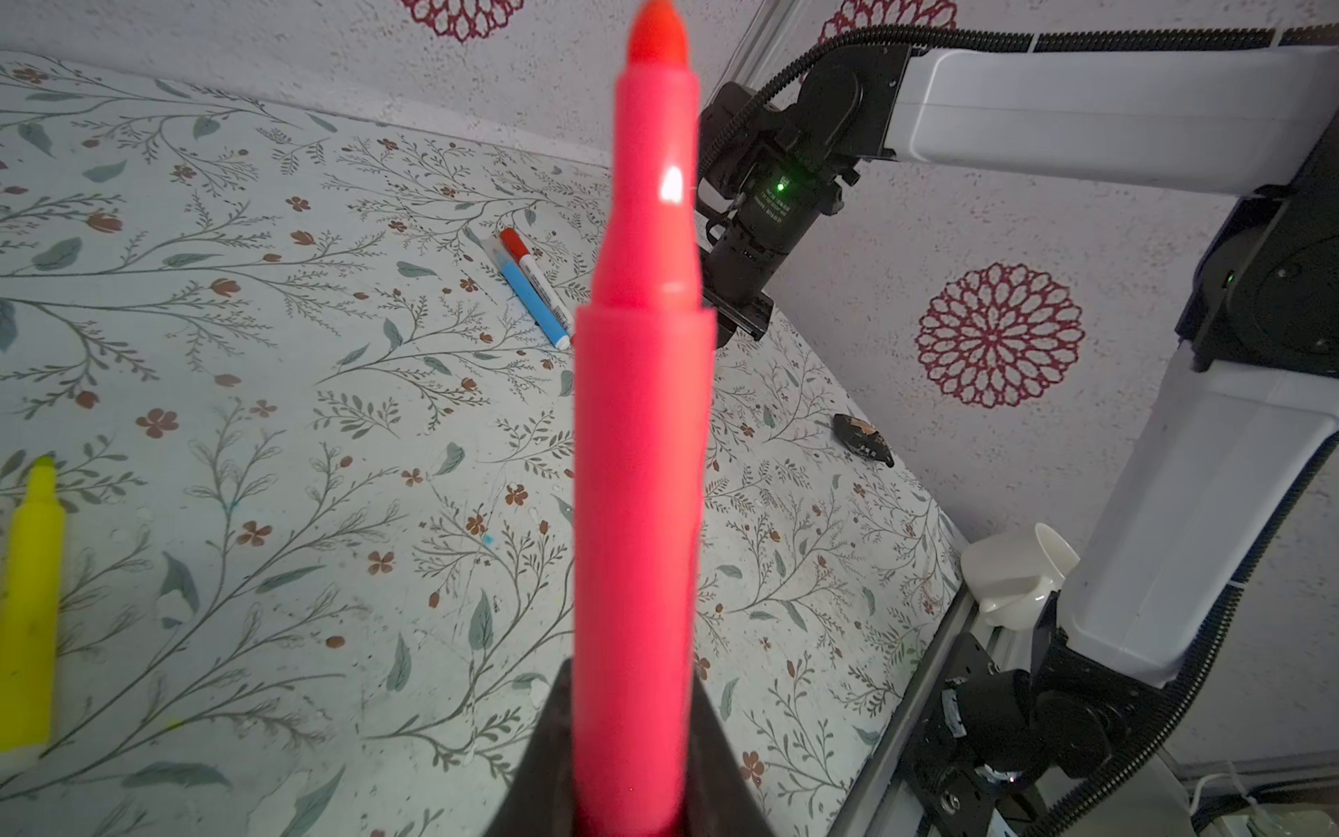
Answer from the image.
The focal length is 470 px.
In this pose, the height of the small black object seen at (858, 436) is 2.5 cm.
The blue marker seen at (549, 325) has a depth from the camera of 43.5 cm.
